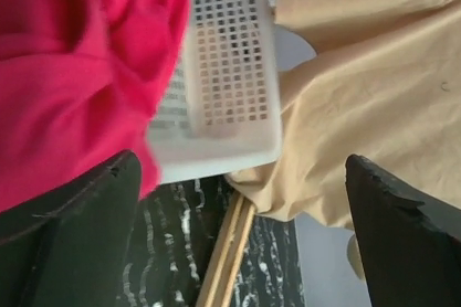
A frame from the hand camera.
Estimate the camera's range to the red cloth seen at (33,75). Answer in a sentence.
Its depth is about 8.0 inches.
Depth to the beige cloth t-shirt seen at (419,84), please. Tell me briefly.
20.4 inches or so.
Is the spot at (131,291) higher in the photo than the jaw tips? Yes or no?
No.
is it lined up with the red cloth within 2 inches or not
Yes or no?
No.
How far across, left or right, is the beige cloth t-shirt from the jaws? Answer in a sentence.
It's 8.0 inches to the right.
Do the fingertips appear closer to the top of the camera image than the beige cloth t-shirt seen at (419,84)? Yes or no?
No.
